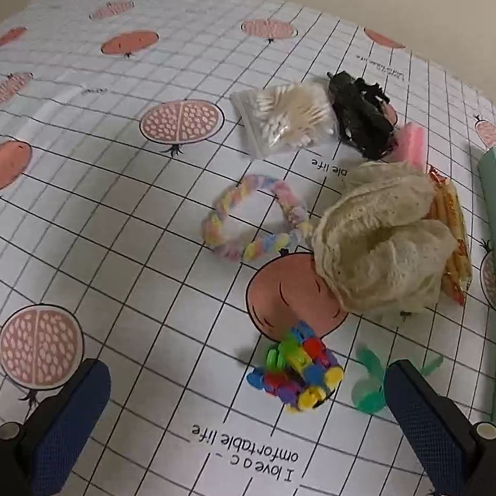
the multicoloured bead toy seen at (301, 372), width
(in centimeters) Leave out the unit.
3.7
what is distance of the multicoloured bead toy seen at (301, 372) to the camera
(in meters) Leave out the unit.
0.158
